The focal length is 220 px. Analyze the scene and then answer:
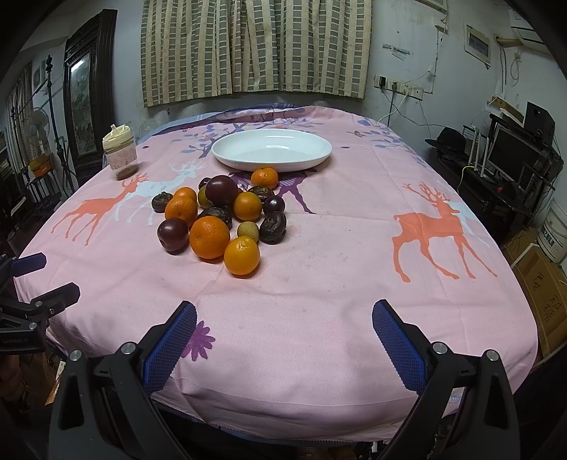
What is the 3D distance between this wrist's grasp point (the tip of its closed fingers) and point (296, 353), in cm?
4.9

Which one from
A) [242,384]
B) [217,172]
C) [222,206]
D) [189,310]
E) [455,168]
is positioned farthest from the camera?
[455,168]

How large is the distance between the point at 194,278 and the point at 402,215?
291 mm

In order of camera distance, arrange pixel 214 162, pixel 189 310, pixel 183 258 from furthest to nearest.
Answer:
pixel 214 162
pixel 183 258
pixel 189 310

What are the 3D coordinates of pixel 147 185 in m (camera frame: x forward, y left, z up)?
(0.369, 0.278, 0.114)

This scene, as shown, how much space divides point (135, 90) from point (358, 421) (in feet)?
6.39

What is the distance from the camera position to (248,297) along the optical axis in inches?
7.09

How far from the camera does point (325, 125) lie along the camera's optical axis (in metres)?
0.70

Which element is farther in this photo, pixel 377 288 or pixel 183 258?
pixel 183 258

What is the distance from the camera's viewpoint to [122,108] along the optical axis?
3.662ft

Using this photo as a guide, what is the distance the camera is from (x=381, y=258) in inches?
9.00

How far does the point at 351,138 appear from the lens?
592 mm

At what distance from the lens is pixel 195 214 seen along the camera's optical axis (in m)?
0.26

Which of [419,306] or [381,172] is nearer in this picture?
[419,306]

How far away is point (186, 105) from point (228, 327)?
1528mm

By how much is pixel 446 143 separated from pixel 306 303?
4.519 ft

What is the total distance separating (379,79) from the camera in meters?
0.96

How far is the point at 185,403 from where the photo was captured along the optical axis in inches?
4.89

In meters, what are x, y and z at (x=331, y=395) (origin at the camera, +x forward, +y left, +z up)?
(0.124, -0.033, -0.110)

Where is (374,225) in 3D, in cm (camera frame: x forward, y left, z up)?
(27.1, -11.8, 2.1)

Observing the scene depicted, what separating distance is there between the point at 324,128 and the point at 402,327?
0.73 metres

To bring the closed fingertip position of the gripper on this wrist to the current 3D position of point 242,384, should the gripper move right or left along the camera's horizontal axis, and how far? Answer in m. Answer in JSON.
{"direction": "left", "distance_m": 0.031}

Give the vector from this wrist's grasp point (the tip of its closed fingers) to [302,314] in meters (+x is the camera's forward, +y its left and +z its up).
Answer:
(0.039, -0.013, -0.023)

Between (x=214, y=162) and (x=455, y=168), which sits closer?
(x=214, y=162)

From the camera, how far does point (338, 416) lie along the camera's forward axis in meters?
0.12

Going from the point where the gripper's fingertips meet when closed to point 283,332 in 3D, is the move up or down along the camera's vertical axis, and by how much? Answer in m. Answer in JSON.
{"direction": "down", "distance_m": 0.033}

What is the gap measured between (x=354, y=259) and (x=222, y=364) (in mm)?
168
